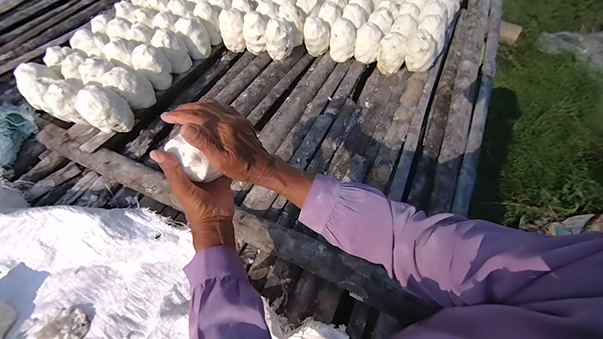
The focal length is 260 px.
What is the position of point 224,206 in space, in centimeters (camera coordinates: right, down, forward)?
(-11.0, 5.3, 37.8)

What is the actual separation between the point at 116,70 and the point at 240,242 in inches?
18.52

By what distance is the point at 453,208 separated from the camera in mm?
560

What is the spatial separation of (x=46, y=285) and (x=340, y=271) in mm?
538

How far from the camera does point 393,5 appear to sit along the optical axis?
0.819 m

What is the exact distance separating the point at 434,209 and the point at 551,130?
1.322m

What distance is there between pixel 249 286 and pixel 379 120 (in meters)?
0.525

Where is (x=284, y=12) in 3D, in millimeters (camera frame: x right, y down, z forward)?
(-48, -448, 752)

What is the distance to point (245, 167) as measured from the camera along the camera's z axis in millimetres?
347

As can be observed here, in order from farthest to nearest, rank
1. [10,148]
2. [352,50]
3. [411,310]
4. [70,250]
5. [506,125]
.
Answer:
[506,125] → [352,50] → [10,148] → [70,250] → [411,310]

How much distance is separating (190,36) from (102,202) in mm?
476

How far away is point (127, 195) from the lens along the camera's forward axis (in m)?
0.570

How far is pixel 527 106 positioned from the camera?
1448mm

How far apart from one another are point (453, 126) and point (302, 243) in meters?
0.478

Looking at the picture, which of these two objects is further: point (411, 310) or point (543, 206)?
point (543, 206)

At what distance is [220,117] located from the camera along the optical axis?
0.346 metres

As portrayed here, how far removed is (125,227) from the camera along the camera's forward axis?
49.7 cm

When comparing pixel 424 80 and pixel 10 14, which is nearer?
pixel 424 80

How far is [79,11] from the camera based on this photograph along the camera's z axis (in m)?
0.868

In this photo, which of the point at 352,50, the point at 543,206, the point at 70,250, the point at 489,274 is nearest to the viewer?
the point at 489,274

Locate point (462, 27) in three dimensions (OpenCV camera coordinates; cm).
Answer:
(54.2, -47.9, 88.9)

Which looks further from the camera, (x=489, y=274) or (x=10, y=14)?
(x=10, y=14)

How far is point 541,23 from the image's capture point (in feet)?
5.393
